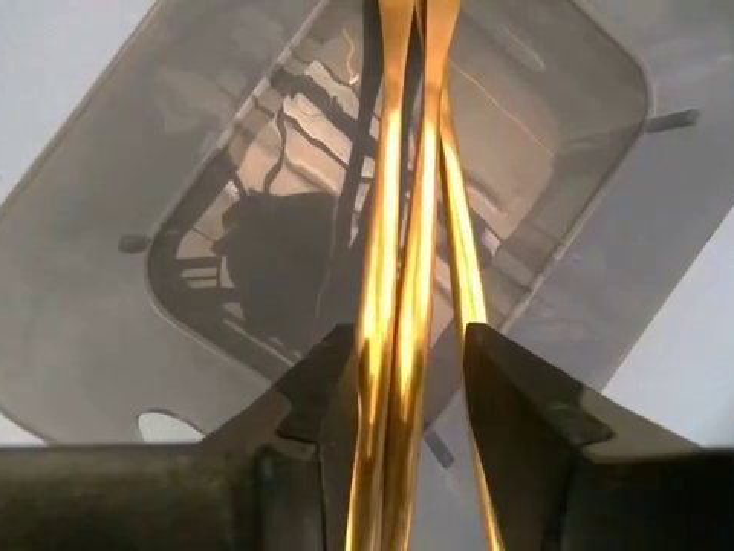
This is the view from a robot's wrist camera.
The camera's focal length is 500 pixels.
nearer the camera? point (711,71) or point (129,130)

point (129,130)

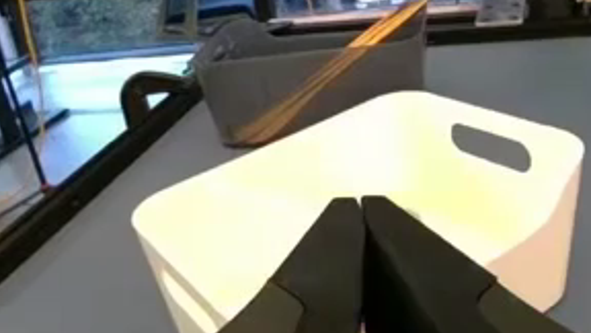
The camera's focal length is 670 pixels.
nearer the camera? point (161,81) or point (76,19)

point (161,81)

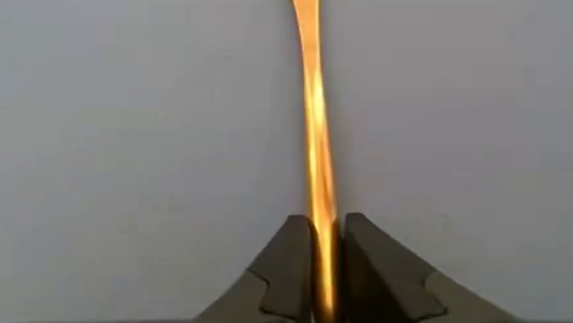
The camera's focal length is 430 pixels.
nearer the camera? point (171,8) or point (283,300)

point (283,300)

